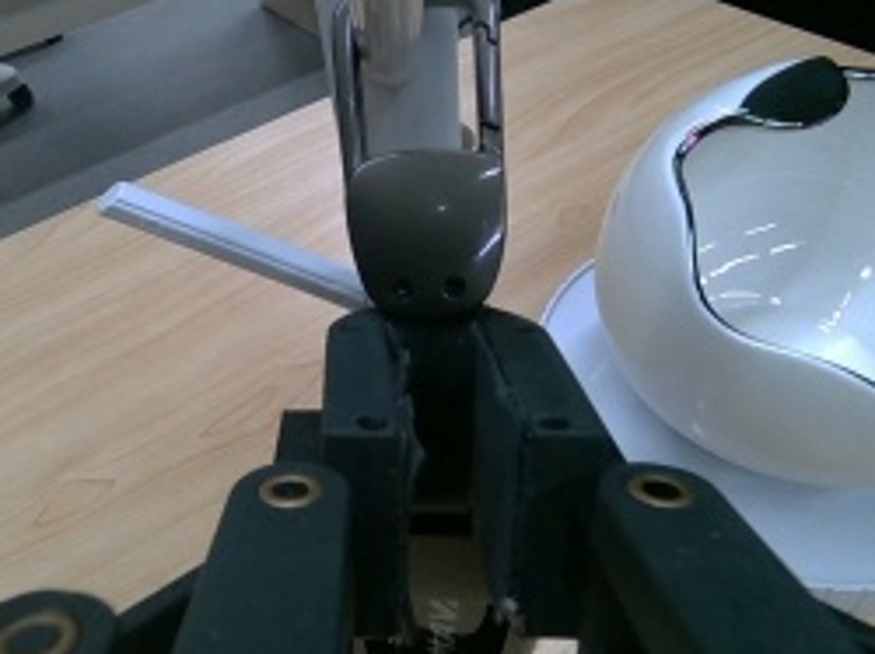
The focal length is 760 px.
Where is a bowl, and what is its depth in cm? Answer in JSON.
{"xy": [845, 302], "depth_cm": 27.2}
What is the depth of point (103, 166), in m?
1.590
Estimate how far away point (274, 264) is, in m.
0.135
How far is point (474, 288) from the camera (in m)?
0.110
